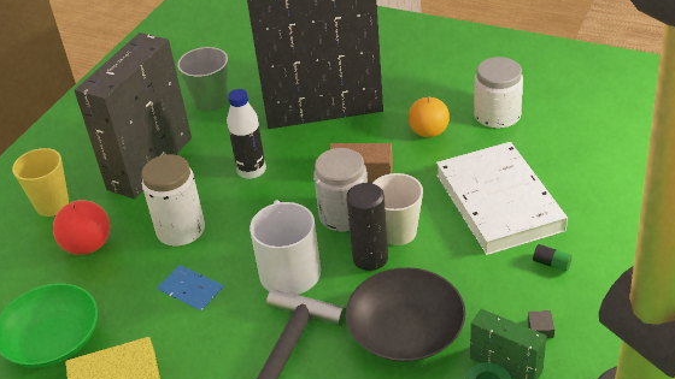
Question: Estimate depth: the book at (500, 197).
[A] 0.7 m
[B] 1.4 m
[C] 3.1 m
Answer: B

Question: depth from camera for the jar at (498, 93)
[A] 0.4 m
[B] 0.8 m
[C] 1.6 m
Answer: C

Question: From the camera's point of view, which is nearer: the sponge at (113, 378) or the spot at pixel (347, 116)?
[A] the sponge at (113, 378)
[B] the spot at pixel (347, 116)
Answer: A

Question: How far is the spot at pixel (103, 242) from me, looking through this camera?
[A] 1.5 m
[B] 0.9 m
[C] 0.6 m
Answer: A

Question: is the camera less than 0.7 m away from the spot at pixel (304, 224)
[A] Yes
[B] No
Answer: B

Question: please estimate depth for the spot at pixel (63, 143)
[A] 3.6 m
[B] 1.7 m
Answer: B

